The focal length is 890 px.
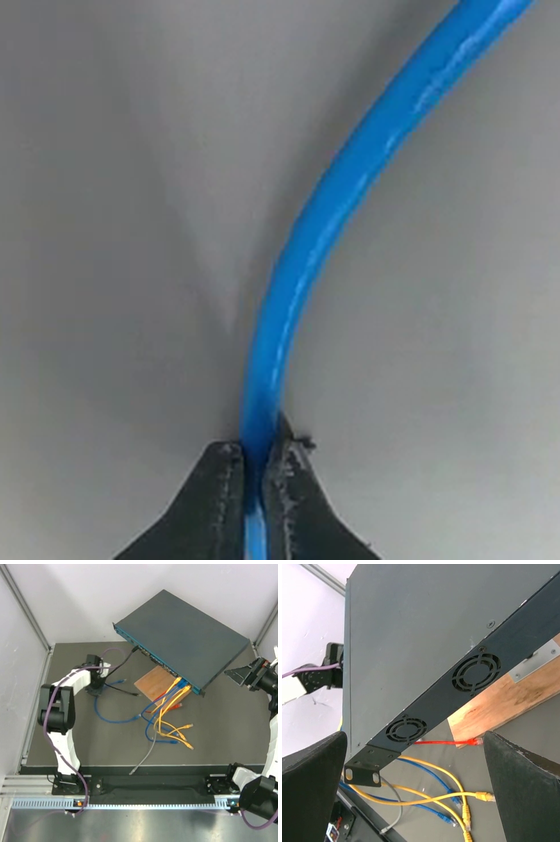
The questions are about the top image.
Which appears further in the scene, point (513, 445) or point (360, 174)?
point (513, 445)

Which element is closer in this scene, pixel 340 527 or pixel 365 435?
pixel 340 527

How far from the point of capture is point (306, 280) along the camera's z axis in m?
0.127

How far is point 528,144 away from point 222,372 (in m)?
0.057

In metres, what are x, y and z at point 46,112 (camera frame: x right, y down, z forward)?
(-0.033, -0.023, 0.125)

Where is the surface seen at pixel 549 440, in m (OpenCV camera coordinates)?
(0.042, 0.025, 0.140)

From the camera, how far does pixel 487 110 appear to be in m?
0.119

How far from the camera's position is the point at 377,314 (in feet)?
0.438

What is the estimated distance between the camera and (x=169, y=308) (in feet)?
0.448

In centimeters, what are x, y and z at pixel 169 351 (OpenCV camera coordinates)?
(-1.7, 1.1, 14.0)

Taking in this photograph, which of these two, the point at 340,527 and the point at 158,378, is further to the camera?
the point at 158,378

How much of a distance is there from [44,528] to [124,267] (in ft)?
0.189

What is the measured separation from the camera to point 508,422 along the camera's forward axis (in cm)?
13.9

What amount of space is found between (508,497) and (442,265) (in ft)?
0.143

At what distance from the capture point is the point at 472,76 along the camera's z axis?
0.117 metres

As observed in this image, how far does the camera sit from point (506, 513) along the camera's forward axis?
0.147m

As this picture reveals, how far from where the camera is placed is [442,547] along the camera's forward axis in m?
0.152

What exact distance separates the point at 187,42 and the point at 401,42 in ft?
0.091

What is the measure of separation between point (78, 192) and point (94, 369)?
0.030 m

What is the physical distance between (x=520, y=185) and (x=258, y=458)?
0.058 m

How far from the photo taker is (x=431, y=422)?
0.141m
